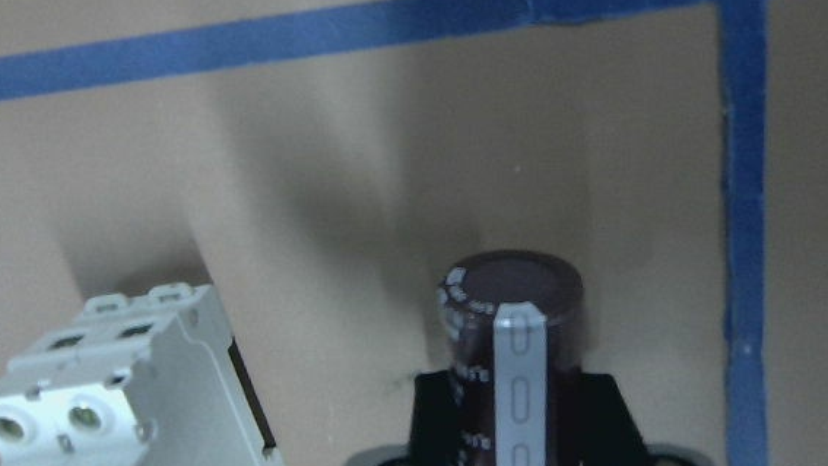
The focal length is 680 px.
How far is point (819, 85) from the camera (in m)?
0.142
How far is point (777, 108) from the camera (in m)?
0.145
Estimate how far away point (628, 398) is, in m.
0.173
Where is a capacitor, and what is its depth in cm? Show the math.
Location: (510, 303)
Endpoints: (451, 385), (577, 385)
Apparent size = 577 - 451 = 126 px
True size ≈ 2.6 cm
Depth = focal length · true size / apparent size = 680 · 2.6 / 126 = 14.0 cm
